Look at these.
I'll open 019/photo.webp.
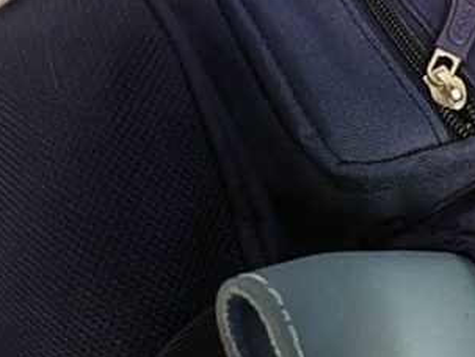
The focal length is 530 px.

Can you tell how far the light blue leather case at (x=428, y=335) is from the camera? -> Roughly 9.9 cm from the viewpoint.
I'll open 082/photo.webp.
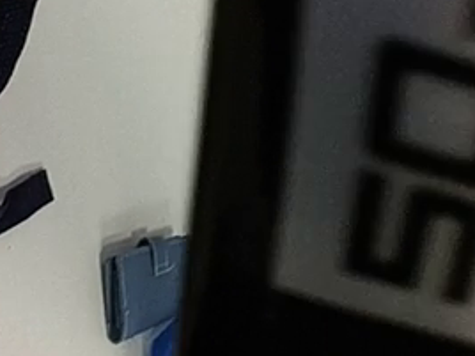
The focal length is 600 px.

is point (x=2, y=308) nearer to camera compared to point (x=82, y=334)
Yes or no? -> yes
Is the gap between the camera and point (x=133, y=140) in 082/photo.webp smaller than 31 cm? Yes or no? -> no
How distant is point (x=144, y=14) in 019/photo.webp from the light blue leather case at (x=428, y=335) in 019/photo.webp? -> Estimated: 11.8 cm.
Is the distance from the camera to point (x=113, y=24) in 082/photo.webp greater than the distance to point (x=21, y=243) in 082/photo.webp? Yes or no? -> yes
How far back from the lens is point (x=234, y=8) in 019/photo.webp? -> Close to 15.1 cm.
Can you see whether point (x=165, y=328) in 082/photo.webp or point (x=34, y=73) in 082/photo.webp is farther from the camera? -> I'd go with point (x=165, y=328) in 082/photo.webp.
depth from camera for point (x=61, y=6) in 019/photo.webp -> It's 15.6 cm away.
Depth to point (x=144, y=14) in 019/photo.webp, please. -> 15.4 cm.
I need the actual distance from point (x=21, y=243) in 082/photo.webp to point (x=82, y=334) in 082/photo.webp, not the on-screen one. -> Close to 9.8 cm.
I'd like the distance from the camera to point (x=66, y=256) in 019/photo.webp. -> Estimated at 13.3 cm.
